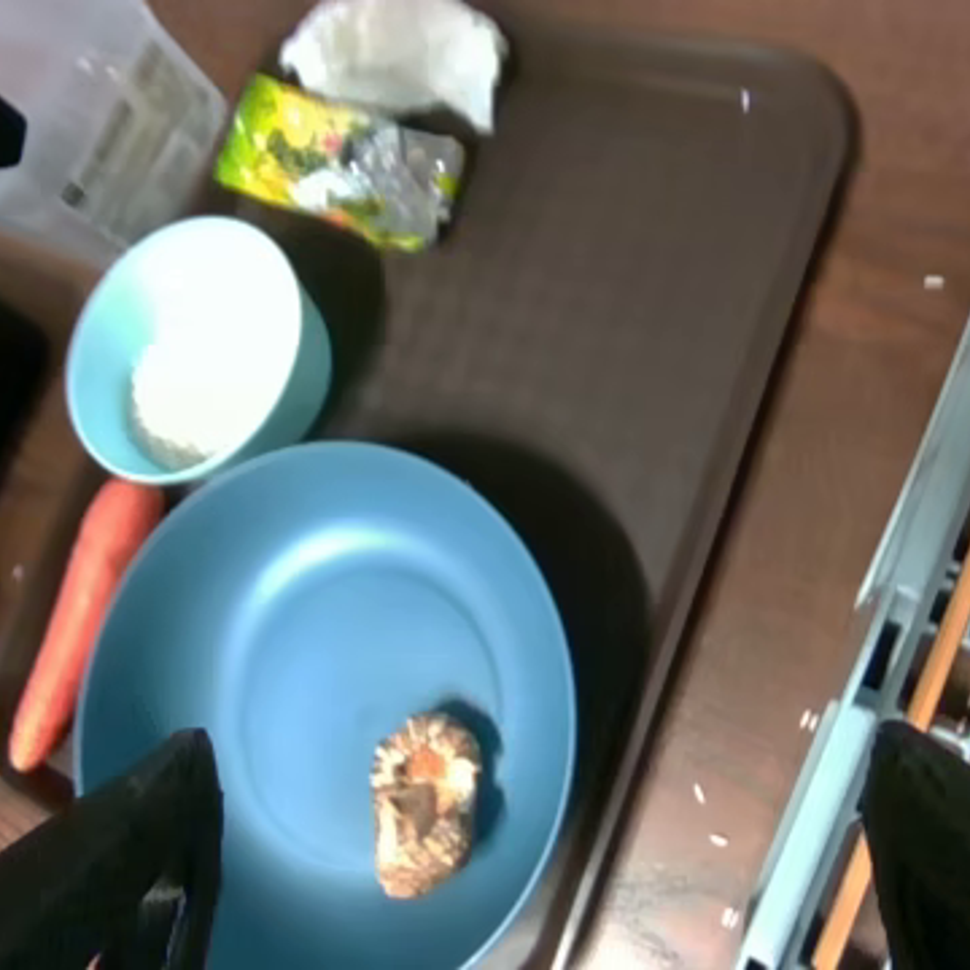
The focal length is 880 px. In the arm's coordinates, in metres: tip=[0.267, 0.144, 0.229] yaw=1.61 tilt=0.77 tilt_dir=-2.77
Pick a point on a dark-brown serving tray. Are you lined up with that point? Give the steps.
Dark-brown serving tray: at (561, 346)
Where the gripper would land if it went straight down: (751, 759)
Error right in the image ≈ -0.069 m
Error up in the image ≈ 0.166 m
Image right, in the arm's axes = (cos(yaw), sin(yaw)) = (cos(1.61), sin(1.61)) = (-0.039, 0.999)
Image up, in the arm's axes = (-sin(yaw), cos(yaw)) = (-0.999, -0.039)
Move = error right × image right + error up × image up = -0.069 × (-0.039, 0.999) + 0.166 × (-0.999, -0.039) = (-0.163, -0.075) m
Target = tip + move = (0.267, 0.144) + (-0.163, -0.075) = (0.104, 0.069) m
Distance to move = √((-0.163)² + (-0.075)²) = 0.179 m
Lined up (within 0.02 m)? 0.179 ≥ 0.02, so no
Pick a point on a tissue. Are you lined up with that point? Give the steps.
Tissue: at (392, 55)
Where the gripper would land if it went straight down: (751, 759)
Error right in the image ≈ -0.143 m
Error up in the image ≈ 0.310 m
Image right, in the arm's axes = (cos(yaw), sin(yaw)) = (cos(1.61), sin(1.61)) = (-0.039, 0.999)
Image up, in the arm's axes = (-sin(yaw), cos(yaw)) = (-0.999, -0.039)
Move = error right × image right + error up × image up = -0.143 × (-0.039, 0.999) + 0.310 × (-0.999, -0.039) = (-0.304, -0.155) m
Target = tip + move = (0.267, 0.144) + (-0.304, -0.155) = (-0.037, -0.011) m
Distance to move = √((-0.304)² + (-0.155)²) = 0.341 m
Lined up (within 0.02 m)? 0.341 ≥ 0.02, so no
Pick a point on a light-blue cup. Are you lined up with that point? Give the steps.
Light-blue cup: at (208, 268)
Where the gripper would land if it went straight down: (751, 759)
Error right in the image ≈ -0.227 m
Error up in the image ≈ 0.211 m
Image right, in the arm's axes = (cos(yaw), sin(yaw)) = (cos(1.61), sin(1.61)) = (-0.039, 0.999)
Image up, in the arm's axes = (-sin(yaw), cos(yaw)) = (-0.999, -0.039)
Move = error right × image right + error up × image up = -0.227 × (-0.039, 0.999) + 0.211 × (-0.999, -0.039) = (-0.202, -0.235) m
Target = tip + move = (0.267, 0.144) + (-0.202, -0.235) = (0.065, -0.091) m
Distance to move = √((-0.202)² + (-0.235)²) = 0.310 m
Lined up (within 0.02 m)? 0.310 ≥ 0.02, so no
